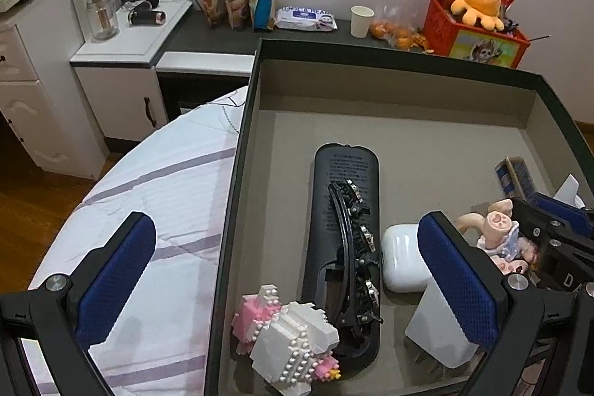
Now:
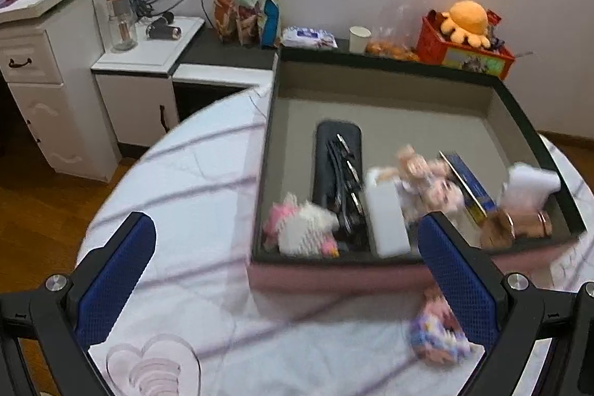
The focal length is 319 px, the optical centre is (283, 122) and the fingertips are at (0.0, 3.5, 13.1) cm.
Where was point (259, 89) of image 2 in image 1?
[236, 97]
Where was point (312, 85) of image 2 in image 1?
[303, 90]
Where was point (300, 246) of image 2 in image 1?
[282, 373]
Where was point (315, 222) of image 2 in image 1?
[303, 338]
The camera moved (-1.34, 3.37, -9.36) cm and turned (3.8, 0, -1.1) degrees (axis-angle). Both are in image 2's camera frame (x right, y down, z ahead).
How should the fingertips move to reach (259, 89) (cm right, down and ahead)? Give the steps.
Same point in image 1: (236, 97)
Lens distortion: small
Without the rotation = (236, 97) rotated by (-3.8, 0, 1.1) degrees = (236, 117)
Disparity in y = 117 − 89 = 28 px
Pixels from centre = 117 − 122 = -5 px
Depth = (focal length × move down − pixels from centre × move ahead) / disparity = (319 × 3.37 − (-5) × (-9.36)) / 28 = (1075.03 − 46.8) / 28 = 1028.23 / 28 = 36.7 cm
Right of the camera = (x − centre x) × depth / focal length = (259 − 283) × 36.7 / 319 = -2.8 cm
Down from the camera = (y − centre y) × depth / focal length = (89 − 122) × 36.7 / 319 = -3.8 cm
Offset = (right, down, depth) − fingertips = (-2.8, -3.8, 36.7) − (0.0, 3.5, 13.1) = (-2.8, -7.3, 23.6) cm
Between the fingers? no
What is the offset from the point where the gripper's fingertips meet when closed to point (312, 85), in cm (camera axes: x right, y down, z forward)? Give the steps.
Same point in image 1: (303, 90)
Lens distortion: small
Without the rotation = (303, 90) rotated by (-3.8, 0, 1.1) degrees = (303, 112)
Disparity in y = 112 − 85 = 27 px
Pixels from centre = 112 − 122 = -10 px
Depth = (focal length × move down − pixels from centre × move ahead) / disparity = (319 × 3.37 − (-10) × (-9.36)) / 27 = (1075.03 − 93.6) / 27 = 981.43 / 27 = 36.3 cm
Right of the camera = (x − centre x) × depth / focal length = (312 − 283) × 36.3 / 319 = 3.3 cm
Down from the camera = (y − centre y) × depth / focal length = (85 − 122) × 36.3 / 319 = -4.2 cm
Offset = (right, down, depth) − fingertips = (3.3, -4.2, 36.3) − (0.0, 3.5, 13.1) = (3.3, -7.7, 23.2) cm
Between the fingers? no
